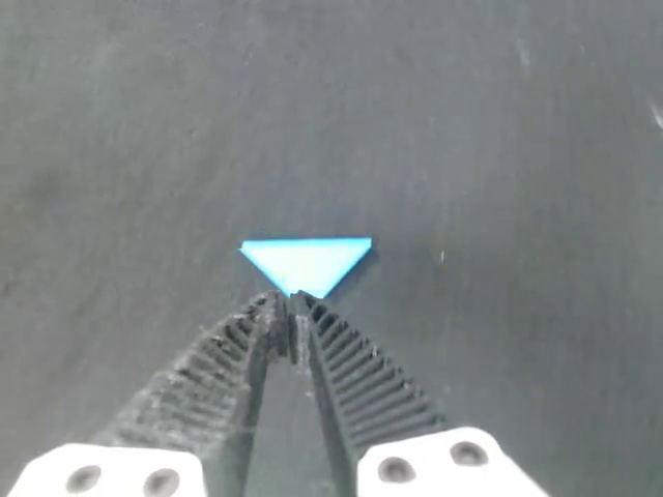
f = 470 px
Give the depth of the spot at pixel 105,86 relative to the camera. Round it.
It's about 18 centimeters away.
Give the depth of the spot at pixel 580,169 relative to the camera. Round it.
It's about 19 centimeters away.
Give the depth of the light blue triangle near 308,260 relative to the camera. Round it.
It's about 17 centimeters away.
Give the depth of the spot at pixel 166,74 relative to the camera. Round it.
It's about 18 centimeters away.
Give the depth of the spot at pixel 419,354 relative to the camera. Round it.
It's about 18 centimeters away.
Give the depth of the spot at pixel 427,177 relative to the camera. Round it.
It's about 18 centimeters away.
